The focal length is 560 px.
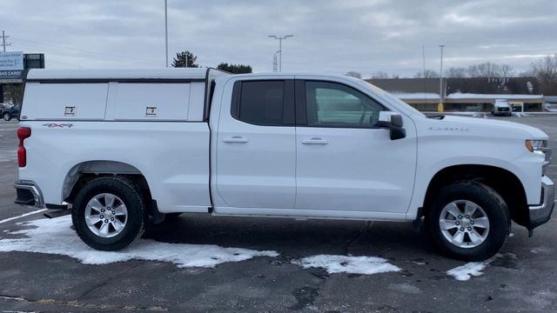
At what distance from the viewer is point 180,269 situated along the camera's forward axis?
18.9 ft

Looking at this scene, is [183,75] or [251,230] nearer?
[183,75]

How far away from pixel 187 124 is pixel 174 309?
2.19m

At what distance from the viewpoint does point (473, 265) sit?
18.9 ft

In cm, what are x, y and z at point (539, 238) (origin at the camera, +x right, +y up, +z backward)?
(319, -101, -682)

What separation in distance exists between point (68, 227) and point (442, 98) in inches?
2701

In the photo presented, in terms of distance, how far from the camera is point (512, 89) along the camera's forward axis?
74938 millimetres

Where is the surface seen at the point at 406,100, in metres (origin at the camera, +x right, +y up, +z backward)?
(15.75, 6.89, -68.38)

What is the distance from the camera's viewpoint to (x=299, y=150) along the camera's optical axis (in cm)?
592

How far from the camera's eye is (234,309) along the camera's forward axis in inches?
184

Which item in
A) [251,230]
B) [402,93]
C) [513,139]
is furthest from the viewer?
[402,93]

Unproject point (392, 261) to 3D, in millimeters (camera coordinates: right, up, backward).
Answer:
(1215, -1122, -5961)

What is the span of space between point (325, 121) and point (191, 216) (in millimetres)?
3264

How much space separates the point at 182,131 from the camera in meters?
6.11

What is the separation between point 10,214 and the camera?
8.59 m

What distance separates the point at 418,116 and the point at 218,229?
312 cm

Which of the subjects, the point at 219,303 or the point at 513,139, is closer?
the point at 219,303

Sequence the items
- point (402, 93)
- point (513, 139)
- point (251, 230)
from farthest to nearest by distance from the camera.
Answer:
point (402, 93), point (251, 230), point (513, 139)

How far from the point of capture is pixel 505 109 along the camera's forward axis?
182 feet

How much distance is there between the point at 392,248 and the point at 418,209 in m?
0.80

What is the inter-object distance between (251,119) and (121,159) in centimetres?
152

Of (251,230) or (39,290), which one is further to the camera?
(251,230)

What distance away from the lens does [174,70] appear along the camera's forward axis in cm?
622
